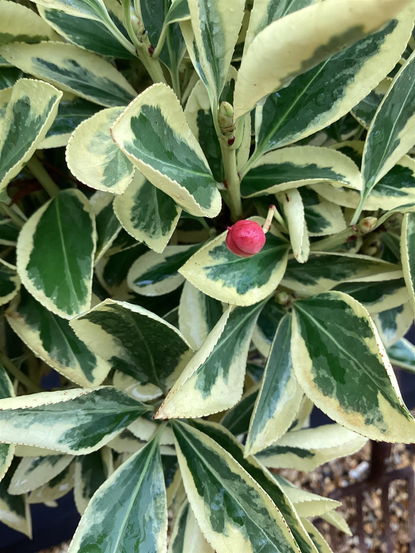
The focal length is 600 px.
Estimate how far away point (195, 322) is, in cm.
18.7
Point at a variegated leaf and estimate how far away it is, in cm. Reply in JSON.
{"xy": [275, 394], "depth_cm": 18.0}
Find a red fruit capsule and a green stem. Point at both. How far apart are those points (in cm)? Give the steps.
Red fruit capsule: at (245, 238), depth ~ 13.9 cm
Green stem: at (232, 179), depth ~ 15.5 cm
Gap across the image ~ 1.6 cm
Depth gap = 15.5 - 13.9 = 1.6 cm
Straight-line distance = sqrt(gap across the image**2 + depth gap**2) = sqrt(1.6**2 + 1.6**2) = 2.3 cm
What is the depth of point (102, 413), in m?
0.17
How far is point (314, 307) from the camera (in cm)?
16.9
